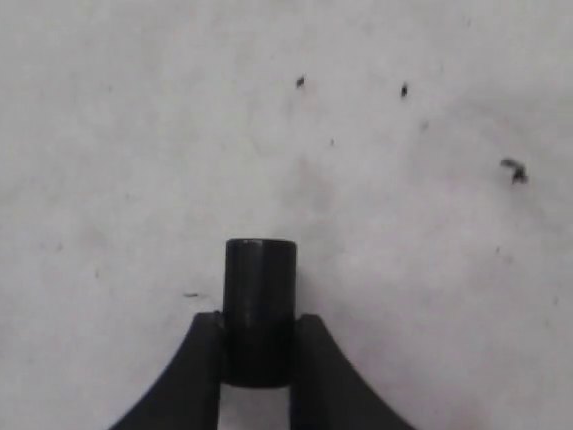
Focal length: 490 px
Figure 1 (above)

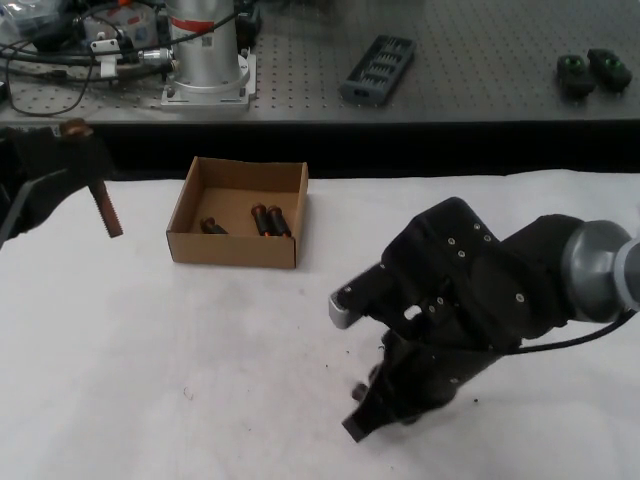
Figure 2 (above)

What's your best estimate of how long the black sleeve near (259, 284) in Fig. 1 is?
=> 0.034m
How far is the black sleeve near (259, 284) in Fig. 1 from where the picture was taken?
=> 0.114m
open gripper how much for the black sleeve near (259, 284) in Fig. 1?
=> 0.017m
